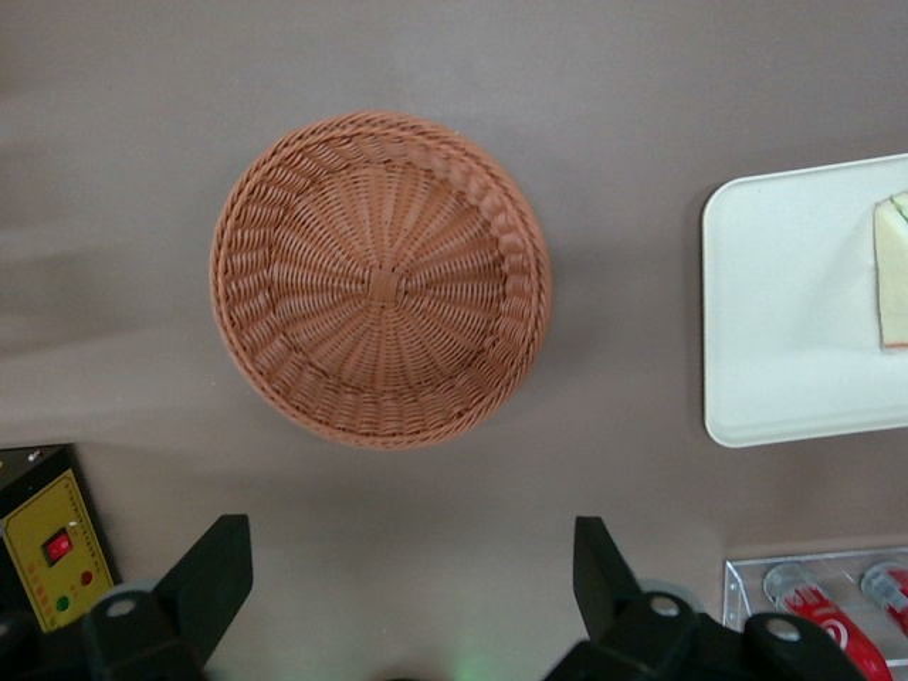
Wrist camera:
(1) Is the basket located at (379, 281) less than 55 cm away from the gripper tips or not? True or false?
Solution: true
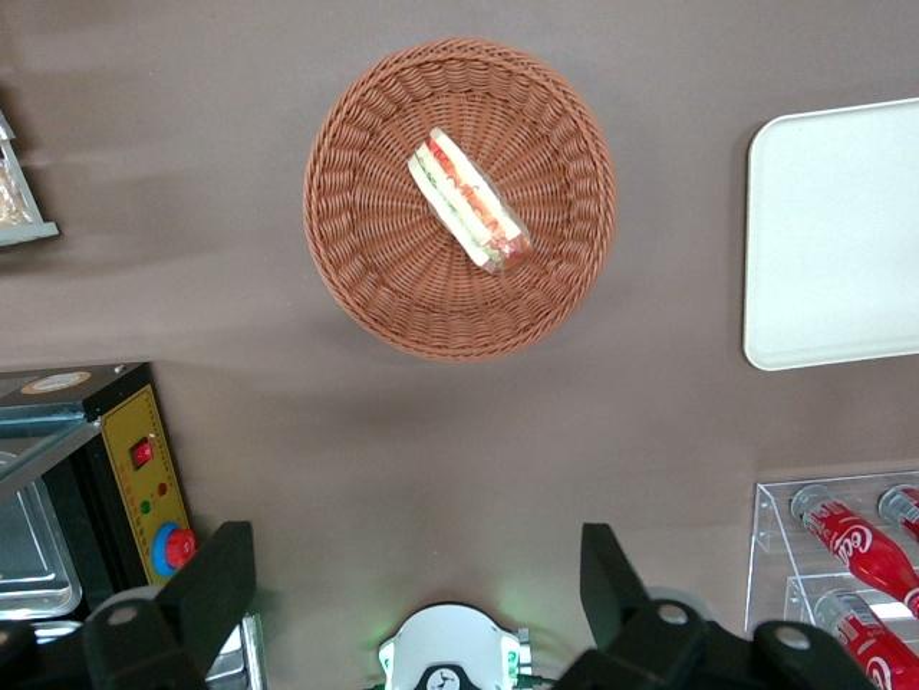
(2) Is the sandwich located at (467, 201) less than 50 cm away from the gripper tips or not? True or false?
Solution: true
